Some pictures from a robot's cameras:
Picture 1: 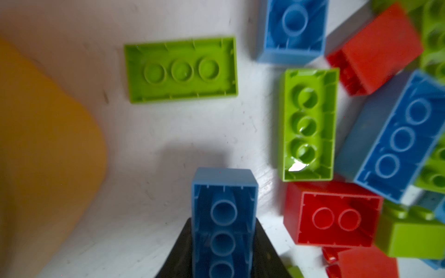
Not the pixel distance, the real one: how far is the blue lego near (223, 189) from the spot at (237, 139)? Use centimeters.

3.9cm

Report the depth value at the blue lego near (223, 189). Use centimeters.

8.1cm

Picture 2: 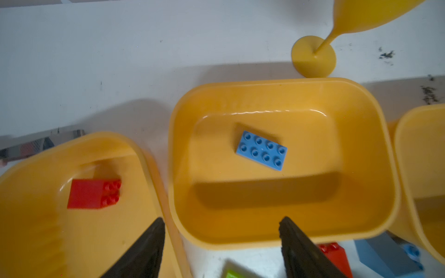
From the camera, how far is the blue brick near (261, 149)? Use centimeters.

21.1cm

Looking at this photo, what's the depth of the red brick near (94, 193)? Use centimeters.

18.6cm

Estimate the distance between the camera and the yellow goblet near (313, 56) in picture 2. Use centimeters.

25.8cm

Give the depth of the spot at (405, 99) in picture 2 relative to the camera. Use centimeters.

25.4cm

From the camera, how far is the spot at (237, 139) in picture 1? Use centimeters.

11.0cm

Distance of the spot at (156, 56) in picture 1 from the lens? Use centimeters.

9.4cm

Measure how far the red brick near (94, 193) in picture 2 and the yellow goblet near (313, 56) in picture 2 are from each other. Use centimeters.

36.3cm

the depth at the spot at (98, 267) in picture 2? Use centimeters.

20.1cm

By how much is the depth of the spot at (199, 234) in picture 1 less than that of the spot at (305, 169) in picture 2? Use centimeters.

14.8cm

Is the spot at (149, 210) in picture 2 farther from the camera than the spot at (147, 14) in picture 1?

yes

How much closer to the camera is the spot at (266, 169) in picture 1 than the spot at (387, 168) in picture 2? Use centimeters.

5.9cm

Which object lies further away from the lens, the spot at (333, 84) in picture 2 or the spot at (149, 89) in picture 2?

the spot at (149, 89) in picture 2

